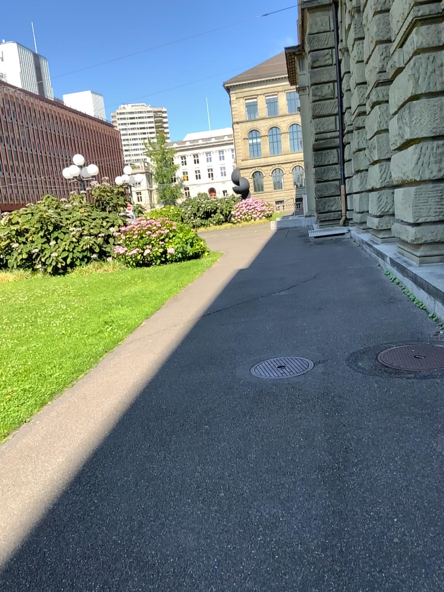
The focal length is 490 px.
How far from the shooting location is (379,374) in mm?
3928

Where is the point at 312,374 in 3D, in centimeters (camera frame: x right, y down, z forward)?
(77, 72, 416)

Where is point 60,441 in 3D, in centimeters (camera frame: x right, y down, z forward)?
(-111, 105, 341)

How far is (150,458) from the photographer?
304 centimetres

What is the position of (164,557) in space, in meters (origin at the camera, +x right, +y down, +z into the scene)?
(-0.25, 1.18, 2.17)

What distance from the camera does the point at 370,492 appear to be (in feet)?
7.91

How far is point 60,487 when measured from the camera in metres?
2.82

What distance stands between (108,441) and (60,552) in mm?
1048

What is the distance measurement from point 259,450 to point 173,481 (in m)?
0.55

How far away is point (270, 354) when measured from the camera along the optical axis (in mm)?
4840

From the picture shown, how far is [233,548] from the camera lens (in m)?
2.16

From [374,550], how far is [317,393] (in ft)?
5.74

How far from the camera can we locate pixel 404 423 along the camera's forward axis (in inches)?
121

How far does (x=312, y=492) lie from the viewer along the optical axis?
2.48 meters

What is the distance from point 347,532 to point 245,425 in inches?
49.6

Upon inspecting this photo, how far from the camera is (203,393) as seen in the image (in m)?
4.02
